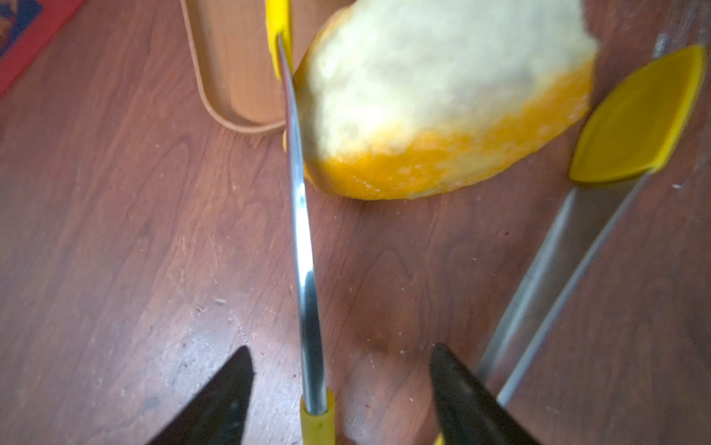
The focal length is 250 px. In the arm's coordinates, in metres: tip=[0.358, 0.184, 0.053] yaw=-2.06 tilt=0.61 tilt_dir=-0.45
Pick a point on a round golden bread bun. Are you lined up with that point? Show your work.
Round golden bread bun: at (438, 88)
Where the gripper would land if lowered straight down: (347, 329)
Gap right in the picture ≈ 0.029 m
Gap up in the picture ≈ 0.086 m
Picture right, in the arm's axes = (cos(yaw), sin(yaw)) = (cos(-2.06), sin(-2.06)) = (-0.470, -0.883)
Picture up, in the arm's axes = (-sin(yaw), cos(yaw)) = (0.883, -0.470)
Move = gap right · picture right + gap up · picture up = 0.029 · (-0.470, -0.883) + 0.086 · (0.883, -0.470) = (0.062, -0.066) m
Target = tip + move = (0.358, 0.184) + (0.062, -0.066) = (0.420, 0.118) m
Length of the move = √(0.062² + (-0.066)²) = 0.091 m
Lined up (within 0.02 m)? 0.091 ≥ 0.02, so no
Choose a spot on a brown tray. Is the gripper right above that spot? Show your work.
Brown tray: at (238, 84)
Where the gripper would land if lowered straight down: (347, 329)
Gap right in the picture ≈ -0.071 m
Gap up in the picture ≈ 0.137 m
Picture right, in the arm's axes = (cos(yaw), sin(yaw)) = (cos(-2.06), sin(-2.06)) = (-0.470, -0.883)
Picture up, in the arm's axes = (-sin(yaw), cos(yaw)) = (0.883, -0.470)
Move = gap right · picture right + gap up · picture up = -0.071 · (-0.470, -0.883) + 0.137 · (0.883, -0.470) = (0.154, -0.002) m
Target = tip + move = (0.358, 0.184) + (0.154, -0.002) = (0.512, 0.182) m
Length of the move = √(0.154² + (-0.002)²) = 0.154 m
Lined up (within 0.02 m)? 0.154 ≥ 0.02, so no
